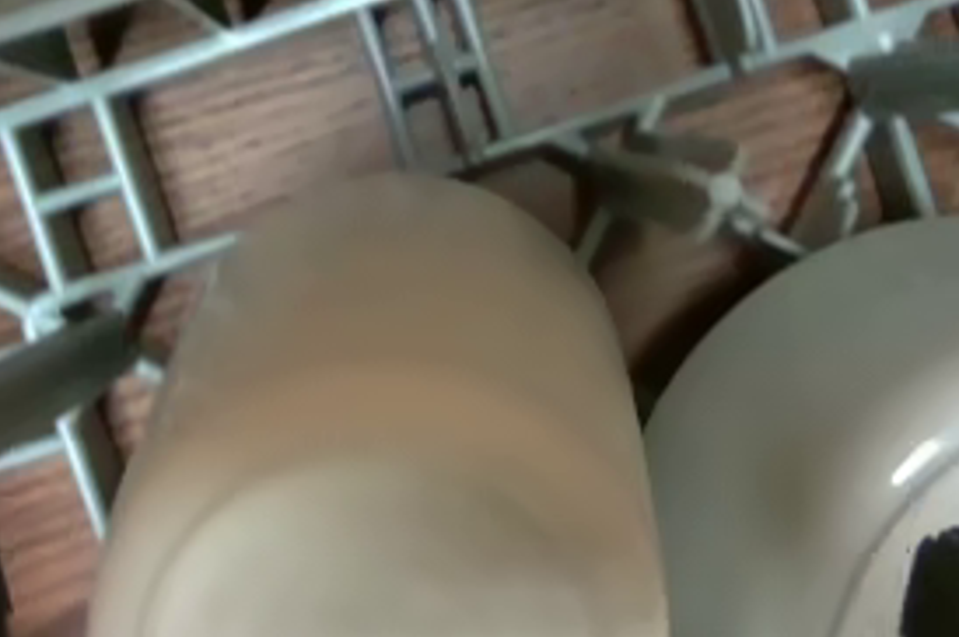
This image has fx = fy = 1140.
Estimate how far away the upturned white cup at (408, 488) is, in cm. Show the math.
Actual size ≈ 5.3 cm
Endpoints: (120, 488), (649, 488)
Size in the image = 649 - 120 = 529 px
Depth = focal length · actual size / size in the image = 1140 · 5.3 / 529 = 11.4 cm
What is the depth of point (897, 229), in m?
0.18
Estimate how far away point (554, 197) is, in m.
0.22
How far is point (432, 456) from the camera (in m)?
0.10
